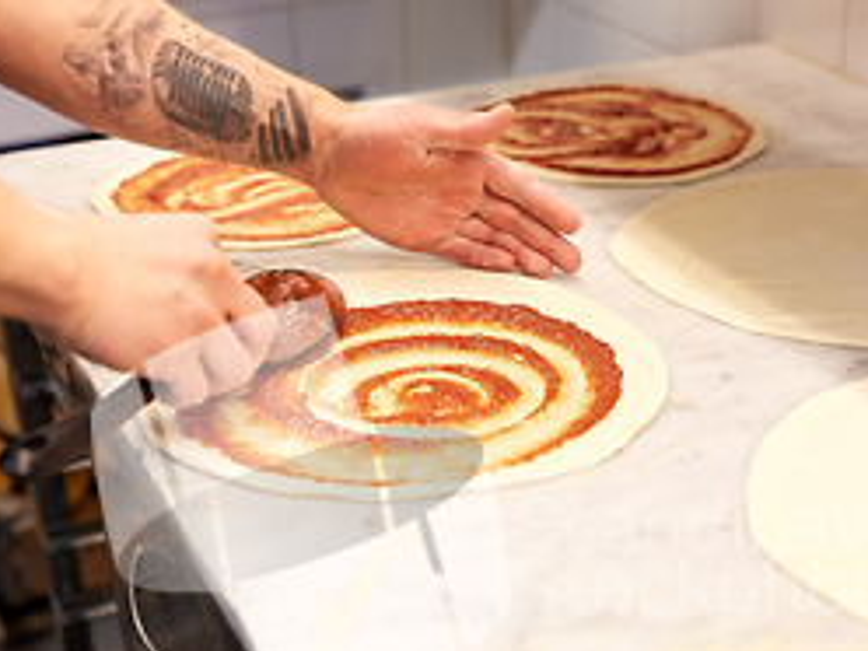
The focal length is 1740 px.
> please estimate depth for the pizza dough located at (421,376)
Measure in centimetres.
About 100.7 centimetres
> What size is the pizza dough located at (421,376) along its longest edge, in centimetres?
About 28.9 centimetres
